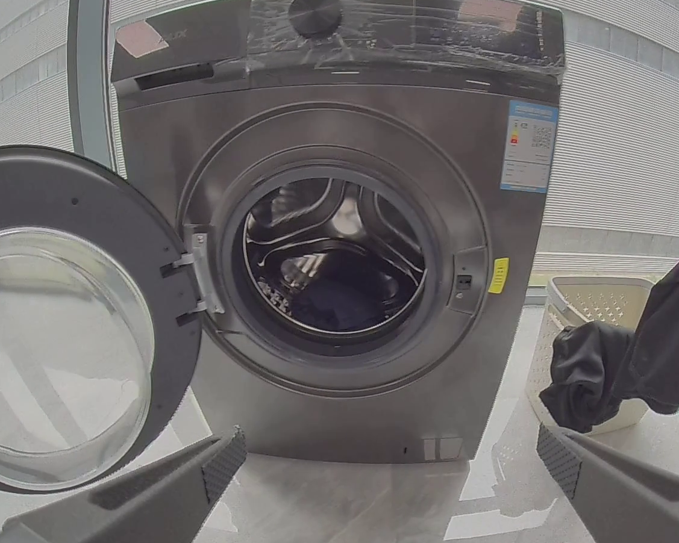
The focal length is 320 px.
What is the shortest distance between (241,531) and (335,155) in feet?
2.292

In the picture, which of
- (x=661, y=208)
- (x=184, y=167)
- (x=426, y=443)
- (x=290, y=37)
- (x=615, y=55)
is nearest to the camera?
(x=290, y=37)

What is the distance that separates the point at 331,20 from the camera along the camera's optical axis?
11.52 inches

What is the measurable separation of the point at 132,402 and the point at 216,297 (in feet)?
0.670

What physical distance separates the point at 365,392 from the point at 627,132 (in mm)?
1471

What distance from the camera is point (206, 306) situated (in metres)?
0.476

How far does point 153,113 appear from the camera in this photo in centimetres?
37.0

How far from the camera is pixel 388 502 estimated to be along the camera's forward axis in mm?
554

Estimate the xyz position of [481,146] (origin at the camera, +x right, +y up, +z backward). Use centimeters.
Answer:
(16.7, 15.2, -33.8)

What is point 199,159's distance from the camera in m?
0.395

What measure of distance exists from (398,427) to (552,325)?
42.8 cm

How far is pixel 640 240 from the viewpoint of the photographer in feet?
3.648

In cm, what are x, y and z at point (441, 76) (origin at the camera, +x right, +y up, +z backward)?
(11.0, 22.3, -31.0)

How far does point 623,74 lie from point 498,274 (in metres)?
1.300

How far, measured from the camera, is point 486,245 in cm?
39.5

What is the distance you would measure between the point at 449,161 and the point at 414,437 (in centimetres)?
52.0

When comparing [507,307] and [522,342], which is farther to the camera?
[522,342]

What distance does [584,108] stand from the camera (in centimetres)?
92.4

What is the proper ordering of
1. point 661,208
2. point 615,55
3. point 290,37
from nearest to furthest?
1. point 290,37
2. point 615,55
3. point 661,208

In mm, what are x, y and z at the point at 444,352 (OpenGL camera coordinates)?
(166, -132, -478)

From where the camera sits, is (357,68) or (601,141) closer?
(357,68)

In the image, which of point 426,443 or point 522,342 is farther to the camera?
point 522,342

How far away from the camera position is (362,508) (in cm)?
54.7
